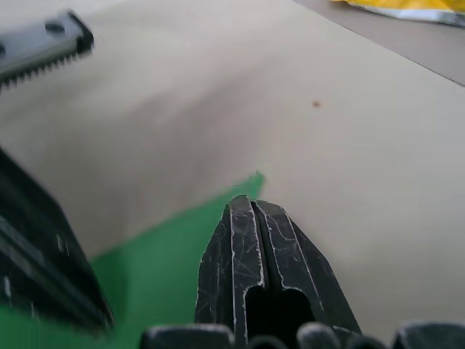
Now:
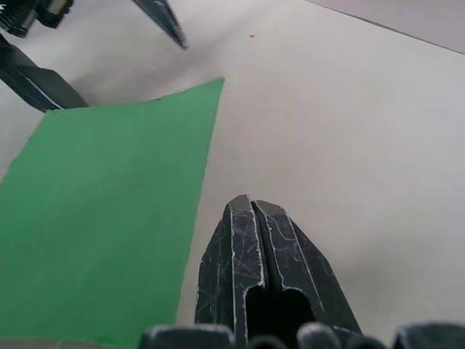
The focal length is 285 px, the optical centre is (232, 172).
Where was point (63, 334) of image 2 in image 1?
out of view
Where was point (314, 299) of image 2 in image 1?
on the gripper
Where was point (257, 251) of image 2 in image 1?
on the gripper
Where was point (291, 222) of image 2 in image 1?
on the gripper
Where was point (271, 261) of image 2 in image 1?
on the gripper
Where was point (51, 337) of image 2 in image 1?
out of view
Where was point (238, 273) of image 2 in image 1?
on the gripper
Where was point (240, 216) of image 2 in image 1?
on the gripper
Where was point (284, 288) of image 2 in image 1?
on the gripper
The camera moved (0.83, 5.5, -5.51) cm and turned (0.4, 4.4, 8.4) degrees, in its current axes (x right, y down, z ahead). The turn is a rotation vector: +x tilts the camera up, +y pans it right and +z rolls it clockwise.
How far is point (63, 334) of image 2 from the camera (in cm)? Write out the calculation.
In image 1: out of view, so can't triangulate
Depth ≈ 9.7 cm
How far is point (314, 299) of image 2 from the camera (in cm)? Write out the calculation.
In image 1: it moves with the camera, so can't triangulate
Depth ≈ 5.7 cm
